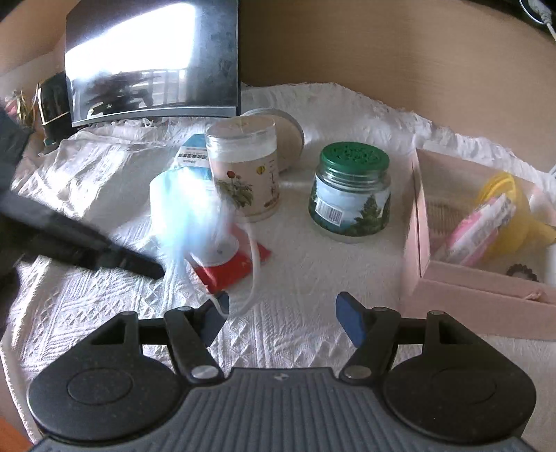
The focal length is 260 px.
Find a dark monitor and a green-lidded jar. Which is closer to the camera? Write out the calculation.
Dark monitor: pixel (139, 58), depth ≈ 35.1 cm
Green-lidded jar: pixel (350, 193), depth ≈ 21.1 cm
Depths: 21.1 < 35.1
Answer: green-lidded jar
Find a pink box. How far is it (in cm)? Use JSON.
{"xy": [487, 301], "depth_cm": 13.6}
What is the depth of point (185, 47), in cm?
29.6
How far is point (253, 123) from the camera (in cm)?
24.1
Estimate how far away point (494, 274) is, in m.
0.124
